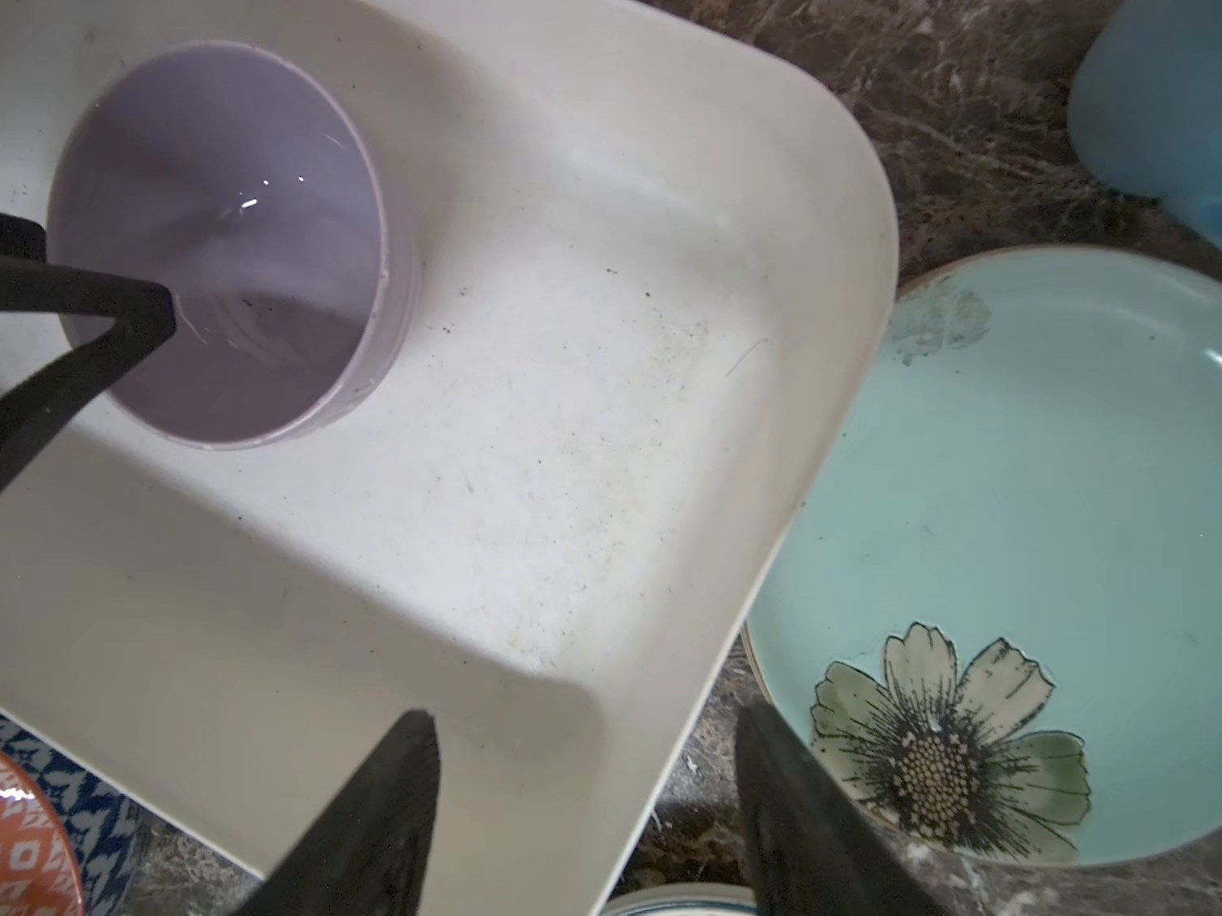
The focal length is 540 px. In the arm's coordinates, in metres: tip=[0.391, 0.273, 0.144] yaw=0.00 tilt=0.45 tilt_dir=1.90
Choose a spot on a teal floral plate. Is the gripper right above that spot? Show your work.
Teal floral plate: at (1071, 493)
Going straight down, the gripper lands at: (631, 548)
Gap right in the picture ≈ 0.155 m
Gap up in the picture ≈ 0.024 m
Picture right, in the arm's axes = (cos(yaw), sin(yaw)) = (cos(0.00), sin(0.00)) = (1.000, 0.000)
Picture up, in the arm's axes = (-sin(yaw), cos(yaw)) = (0.000, 1.000)
Move = gap right × picture right + gap up × picture up = 0.155 × (1.000, 0.000) + 0.024 × (0.000, 1.000) = (0.155, 0.024) m
Goal = tip + move = (0.391, 0.273) + (0.155, 0.024) = (0.546, 0.297) m
Length of the move = √(0.155² + 0.024²) = 0.157 m
Lined up (within 0.02 m)? 0.157 ≥ 0.02, so no
